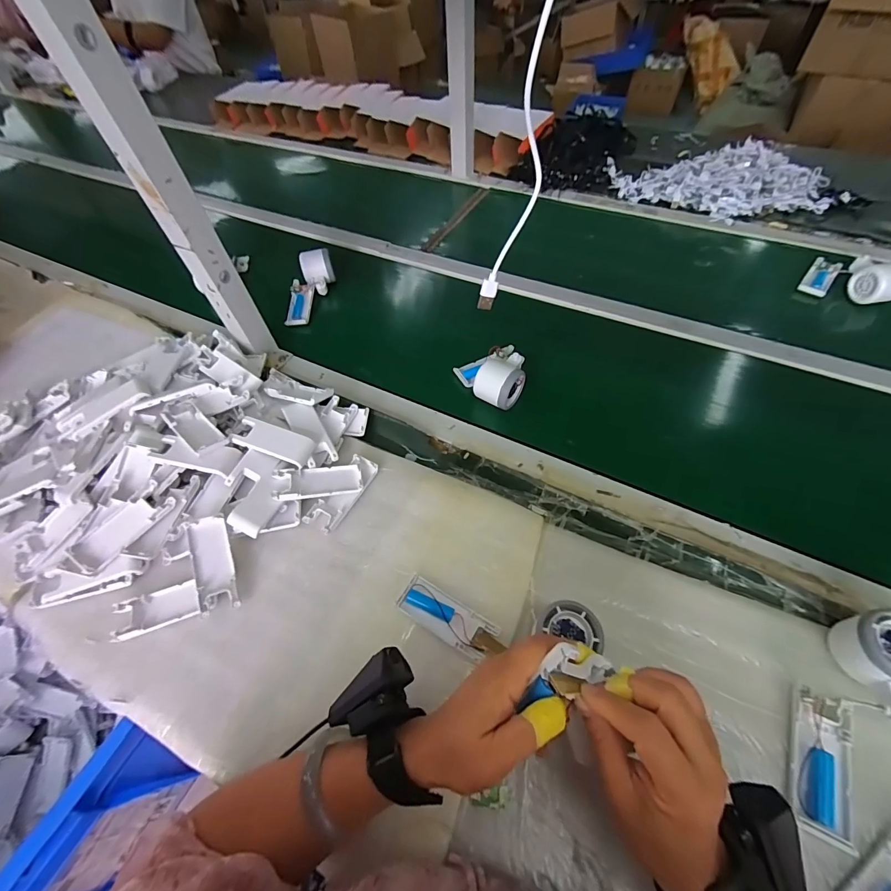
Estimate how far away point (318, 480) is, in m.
0.47
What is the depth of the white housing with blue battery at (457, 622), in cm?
39.8
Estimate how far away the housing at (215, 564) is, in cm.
43.2
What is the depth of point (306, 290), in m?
0.70
